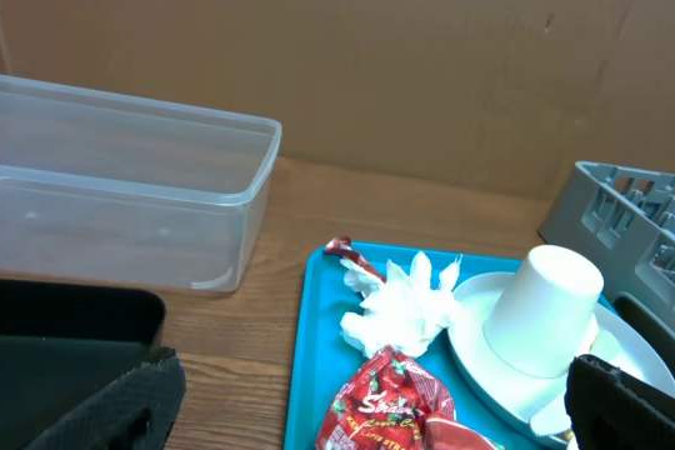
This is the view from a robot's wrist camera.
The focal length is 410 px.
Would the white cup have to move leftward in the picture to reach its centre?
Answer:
yes
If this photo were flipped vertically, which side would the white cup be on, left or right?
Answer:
right
